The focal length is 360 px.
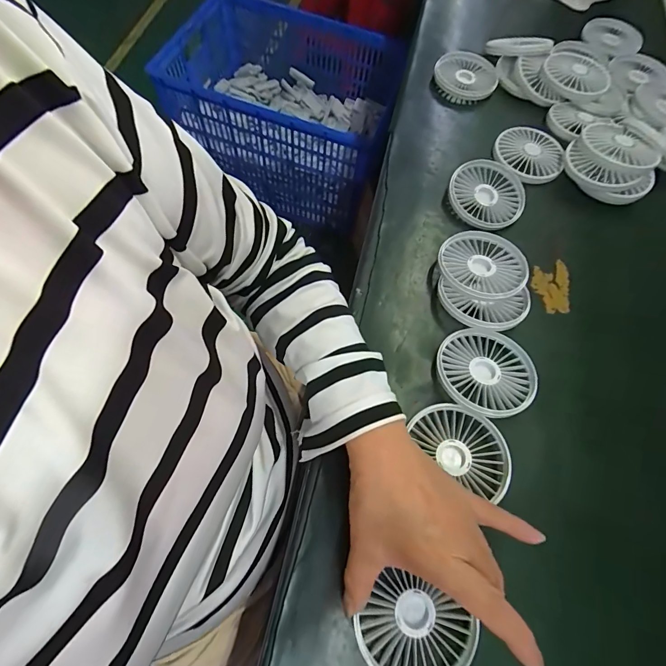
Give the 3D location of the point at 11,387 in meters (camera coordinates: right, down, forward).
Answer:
(-0.119, 0.020, 0.133)

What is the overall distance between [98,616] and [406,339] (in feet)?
0.962

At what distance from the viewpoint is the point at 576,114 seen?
1.636 ft

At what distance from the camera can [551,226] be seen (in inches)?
17.79

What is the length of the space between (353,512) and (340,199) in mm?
1031

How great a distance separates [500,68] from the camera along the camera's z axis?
1.697 feet

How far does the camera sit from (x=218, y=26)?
1153 millimetres

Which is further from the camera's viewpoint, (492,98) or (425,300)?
(492,98)

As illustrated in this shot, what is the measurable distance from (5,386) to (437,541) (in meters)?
0.232

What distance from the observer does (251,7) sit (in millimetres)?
1068

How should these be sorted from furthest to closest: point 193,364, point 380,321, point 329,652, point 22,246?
1. point 380,321
2. point 329,652
3. point 193,364
4. point 22,246

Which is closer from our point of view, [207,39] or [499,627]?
[499,627]

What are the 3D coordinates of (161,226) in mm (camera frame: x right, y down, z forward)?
(-95, -59, 201)

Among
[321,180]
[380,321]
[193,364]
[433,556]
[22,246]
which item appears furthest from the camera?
[321,180]

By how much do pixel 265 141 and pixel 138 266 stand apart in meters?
0.989

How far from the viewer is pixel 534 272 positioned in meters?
0.398

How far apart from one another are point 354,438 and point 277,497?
0.132 metres

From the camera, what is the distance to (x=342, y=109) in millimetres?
1225

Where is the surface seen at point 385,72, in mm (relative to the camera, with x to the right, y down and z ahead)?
(164, -815, 1126)

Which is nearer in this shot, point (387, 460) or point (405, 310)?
point (387, 460)

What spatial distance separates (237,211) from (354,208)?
0.946 meters

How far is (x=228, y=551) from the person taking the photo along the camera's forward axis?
0.280 meters

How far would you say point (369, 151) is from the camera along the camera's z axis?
0.912m
